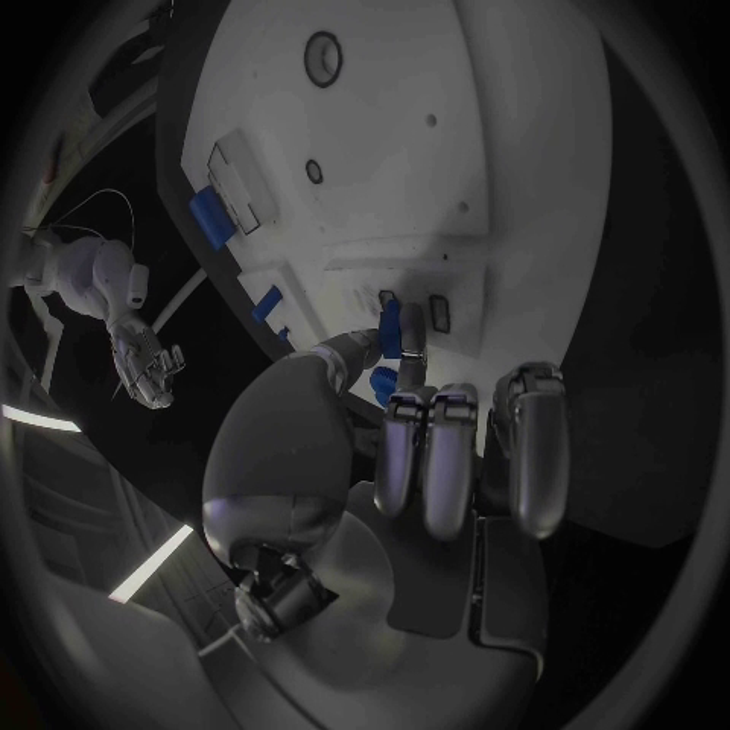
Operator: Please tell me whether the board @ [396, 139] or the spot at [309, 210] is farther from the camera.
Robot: Probably the spot at [309, 210].
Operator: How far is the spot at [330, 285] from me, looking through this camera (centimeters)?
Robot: About 16.3 centimeters from the camera.
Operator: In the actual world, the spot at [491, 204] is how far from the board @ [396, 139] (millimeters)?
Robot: Straight line: 46 millimeters.
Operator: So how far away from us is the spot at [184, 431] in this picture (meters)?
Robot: Close to 0.867 meters.
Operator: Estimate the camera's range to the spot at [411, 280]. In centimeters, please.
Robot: It's about 11.4 centimeters away.
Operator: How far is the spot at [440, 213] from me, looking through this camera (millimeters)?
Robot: The camera is 78 millimeters from the spot at [440, 213].
